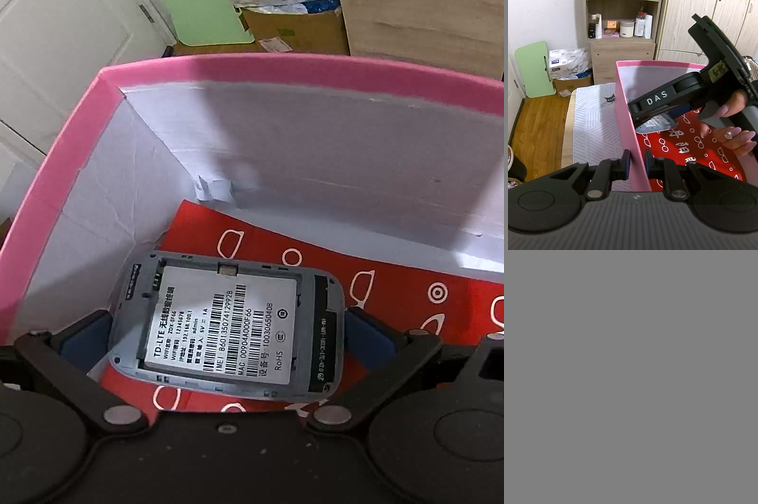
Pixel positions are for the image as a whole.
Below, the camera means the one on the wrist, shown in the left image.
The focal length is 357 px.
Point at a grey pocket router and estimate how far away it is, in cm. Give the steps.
Position in the image: (227, 327)
Edge pixels: (220, 391), (238, 261)
Size in the image = √((238 − 220)² + (391 − 261)²) = 131 px
Real size ≈ 5.3 cm
Depth = focal length × real size ÷ size in the image = 357 × 5.3 ÷ 131 = 14.4 cm
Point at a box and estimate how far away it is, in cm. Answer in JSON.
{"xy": [46, 206], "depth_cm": 12.3}
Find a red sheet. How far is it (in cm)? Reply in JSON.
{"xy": [441, 298], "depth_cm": 13.1}
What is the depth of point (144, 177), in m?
0.162
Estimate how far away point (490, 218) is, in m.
0.116
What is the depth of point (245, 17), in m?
1.092
